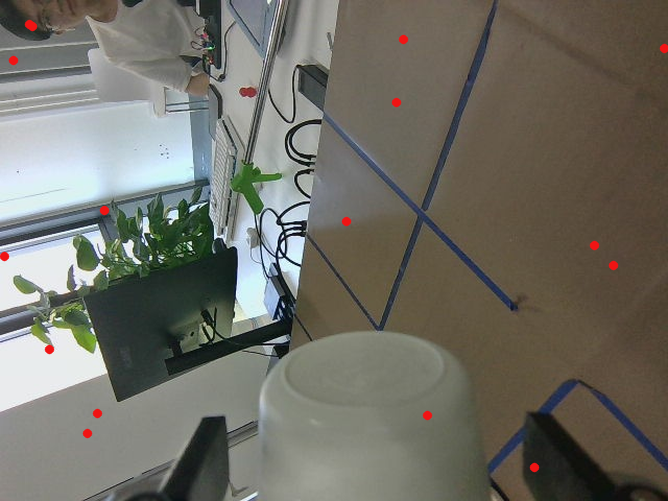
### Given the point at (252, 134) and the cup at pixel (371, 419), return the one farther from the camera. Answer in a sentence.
Measured from the camera, the farther of the point at (252, 134) and the cup at pixel (371, 419) is the point at (252, 134).

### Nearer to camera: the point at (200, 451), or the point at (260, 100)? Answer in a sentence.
Between the point at (200, 451) and the point at (260, 100), the lens is nearest to the point at (200, 451).

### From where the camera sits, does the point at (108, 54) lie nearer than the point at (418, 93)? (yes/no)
no

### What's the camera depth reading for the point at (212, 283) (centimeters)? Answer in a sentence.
In camera coordinates, the point at (212, 283) has a depth of 109.3 centimetres.

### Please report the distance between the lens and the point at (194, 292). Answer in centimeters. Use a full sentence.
The camera's distance to the point at (194, 292) comes out to 107.8 centimetres.

